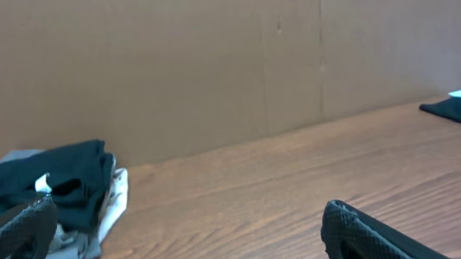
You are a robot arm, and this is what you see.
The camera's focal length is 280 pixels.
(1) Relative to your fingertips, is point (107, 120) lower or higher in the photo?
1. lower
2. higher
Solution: 2. higher
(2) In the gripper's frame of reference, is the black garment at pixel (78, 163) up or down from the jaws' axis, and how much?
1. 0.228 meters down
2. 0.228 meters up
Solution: 1. 0.228 meters down
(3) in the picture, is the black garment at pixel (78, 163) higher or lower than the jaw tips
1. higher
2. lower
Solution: 1. higher
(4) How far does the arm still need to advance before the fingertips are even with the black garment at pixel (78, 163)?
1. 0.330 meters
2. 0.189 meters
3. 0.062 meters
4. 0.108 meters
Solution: 1. 0.330 meters
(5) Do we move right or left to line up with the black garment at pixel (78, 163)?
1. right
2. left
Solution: 2. left
